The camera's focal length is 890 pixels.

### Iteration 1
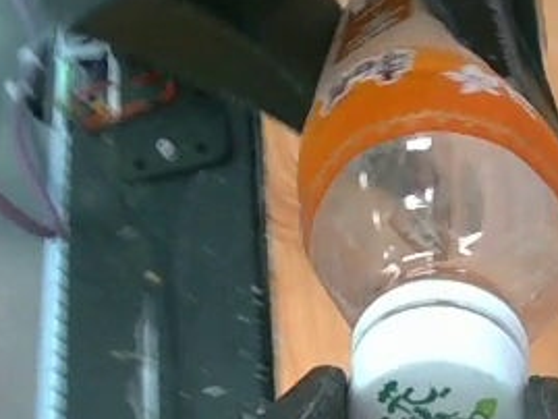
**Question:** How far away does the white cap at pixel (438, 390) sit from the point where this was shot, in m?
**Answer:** 0.131

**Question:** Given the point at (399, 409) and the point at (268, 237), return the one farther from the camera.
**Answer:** point at (268, 237)

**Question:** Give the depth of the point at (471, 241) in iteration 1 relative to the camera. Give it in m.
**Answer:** 0.154

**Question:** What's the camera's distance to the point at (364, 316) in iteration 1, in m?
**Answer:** 0.146


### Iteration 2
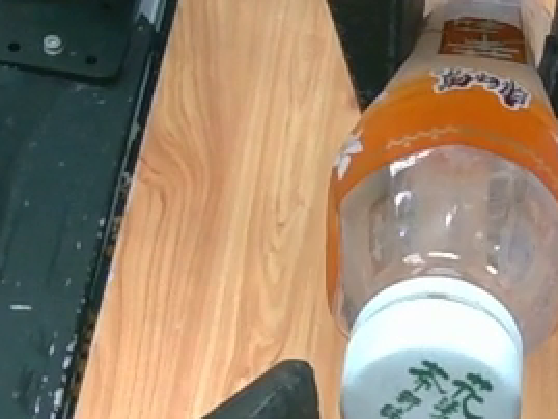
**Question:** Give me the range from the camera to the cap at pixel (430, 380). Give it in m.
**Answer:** 0.136

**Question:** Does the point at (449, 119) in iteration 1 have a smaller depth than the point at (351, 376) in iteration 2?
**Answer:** nope

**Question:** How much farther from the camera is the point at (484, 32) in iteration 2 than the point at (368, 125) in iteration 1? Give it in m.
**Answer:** 0.050

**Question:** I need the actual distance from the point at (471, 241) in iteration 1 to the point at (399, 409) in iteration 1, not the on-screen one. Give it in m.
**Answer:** 0.036

